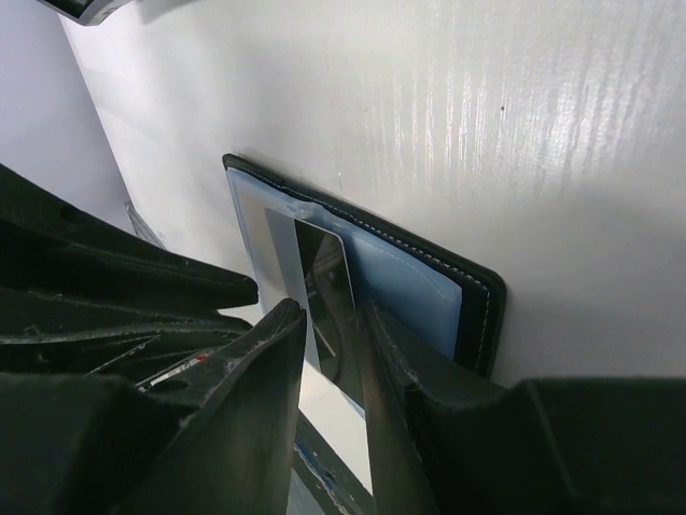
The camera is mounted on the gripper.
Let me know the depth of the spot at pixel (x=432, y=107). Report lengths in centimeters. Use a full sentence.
The depth of the spot at pixel (x=432, y=107) is 9.9 cm.
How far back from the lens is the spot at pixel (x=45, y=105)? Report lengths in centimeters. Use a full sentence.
In camera coordinates, the spot at pixel (x=45, y=105) has a depth of 59.2 cm.
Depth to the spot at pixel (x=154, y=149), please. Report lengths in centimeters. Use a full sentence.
The depth of the spot at pixel (x=154, y=149) is 36.2 cm.
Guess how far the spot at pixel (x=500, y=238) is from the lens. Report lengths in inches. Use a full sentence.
From the viewpoint of this photo, the spot at pixel (x=500, y=238) is 3.9 in away.
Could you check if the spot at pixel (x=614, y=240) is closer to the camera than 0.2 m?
Yes
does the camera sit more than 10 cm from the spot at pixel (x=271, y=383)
No
